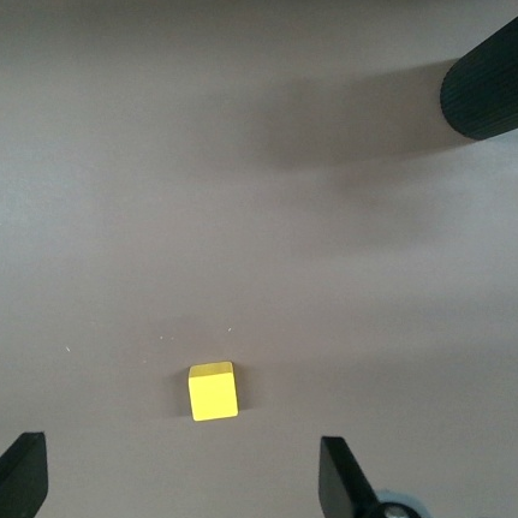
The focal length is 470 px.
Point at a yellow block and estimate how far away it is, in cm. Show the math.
Pixel: (213, 391)
Edges: (209, 363), (215, 419)
Size in pixels = sqrt((215 - 209)^2 + (419 - 363)^2) = 56 px
Actual size: about 6.3 cm
Depth = focal length * actual size / size in pixels = 470 * 6.3 / 56 = 52.9 cm
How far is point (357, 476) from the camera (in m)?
0.122
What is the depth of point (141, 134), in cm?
52.1
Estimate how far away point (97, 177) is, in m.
0.526
